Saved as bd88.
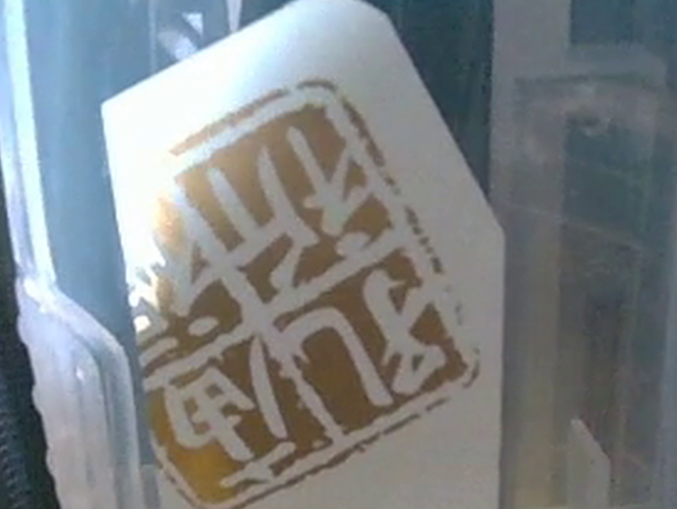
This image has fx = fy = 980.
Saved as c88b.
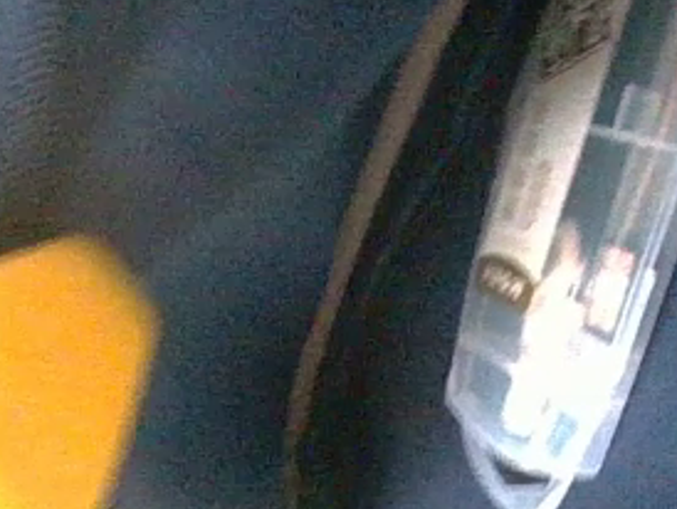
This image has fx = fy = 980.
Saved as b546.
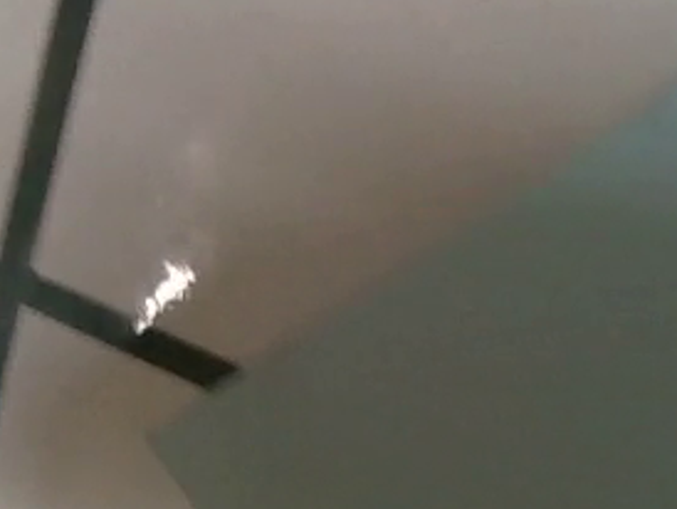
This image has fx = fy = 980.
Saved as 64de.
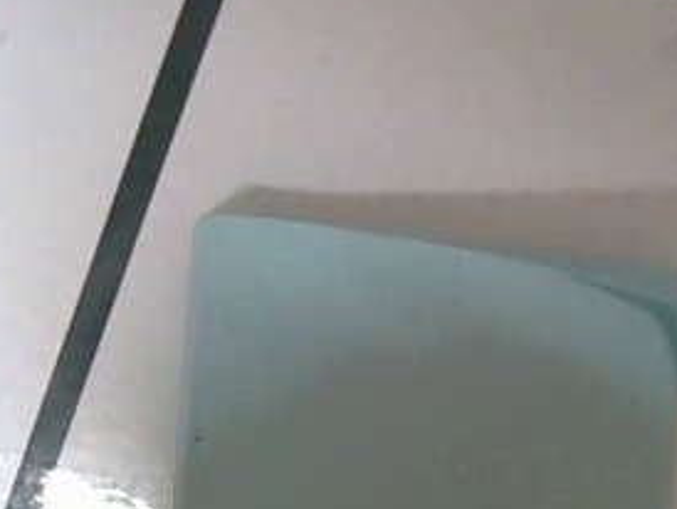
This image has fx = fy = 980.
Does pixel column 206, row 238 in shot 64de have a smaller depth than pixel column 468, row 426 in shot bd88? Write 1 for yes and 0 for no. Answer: 0
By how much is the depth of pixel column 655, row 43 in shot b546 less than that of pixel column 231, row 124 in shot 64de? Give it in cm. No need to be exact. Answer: 3
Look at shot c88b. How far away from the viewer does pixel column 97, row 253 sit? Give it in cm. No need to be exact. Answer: 12
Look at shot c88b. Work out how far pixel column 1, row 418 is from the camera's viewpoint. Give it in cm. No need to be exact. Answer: 10
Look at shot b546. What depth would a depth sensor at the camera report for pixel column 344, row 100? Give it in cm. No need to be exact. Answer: 9
